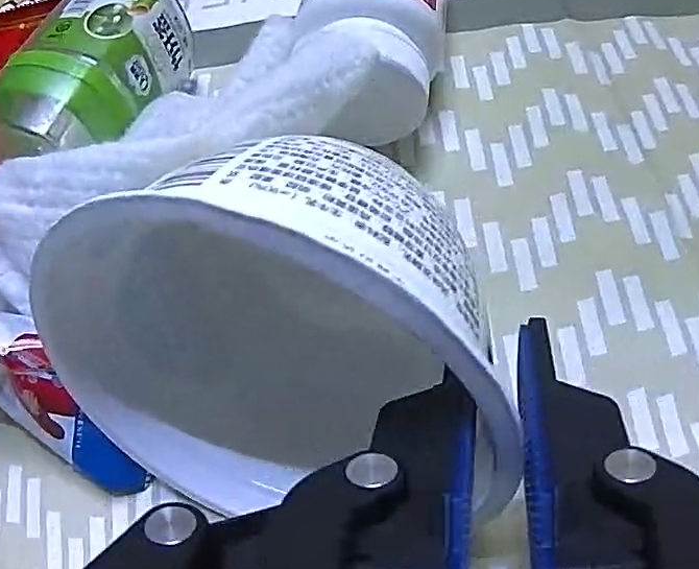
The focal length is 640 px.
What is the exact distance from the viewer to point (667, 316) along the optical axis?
0.16 m

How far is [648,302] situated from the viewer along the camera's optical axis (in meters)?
0.16

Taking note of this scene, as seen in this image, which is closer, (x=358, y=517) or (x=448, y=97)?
(x=358, y=517)

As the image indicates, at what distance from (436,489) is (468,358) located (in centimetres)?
1.9

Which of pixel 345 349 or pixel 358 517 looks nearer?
pixel 358 517

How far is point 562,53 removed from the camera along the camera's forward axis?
0.21m

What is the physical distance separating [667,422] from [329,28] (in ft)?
0.45

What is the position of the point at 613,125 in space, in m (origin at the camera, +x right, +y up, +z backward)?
(0.085, 0.051, -0.191)

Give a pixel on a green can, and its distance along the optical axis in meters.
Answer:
[97, 72], 0.170 meters

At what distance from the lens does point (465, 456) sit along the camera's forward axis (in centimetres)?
8.4

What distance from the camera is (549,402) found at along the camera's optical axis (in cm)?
9.0

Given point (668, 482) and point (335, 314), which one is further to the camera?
point (335, 314)

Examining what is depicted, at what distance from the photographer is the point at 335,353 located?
5.51 inches

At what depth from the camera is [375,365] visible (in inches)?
5.39

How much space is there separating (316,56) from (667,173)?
0.371 feet

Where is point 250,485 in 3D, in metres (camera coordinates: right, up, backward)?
(-0.024, -0.046, -0.143)

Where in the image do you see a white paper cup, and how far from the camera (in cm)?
(274,307), 14.0 cm

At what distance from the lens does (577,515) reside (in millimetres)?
71

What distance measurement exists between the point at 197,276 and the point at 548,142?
0.12m

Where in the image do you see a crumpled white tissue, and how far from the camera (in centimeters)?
[243, 119], 14.4 centimeters
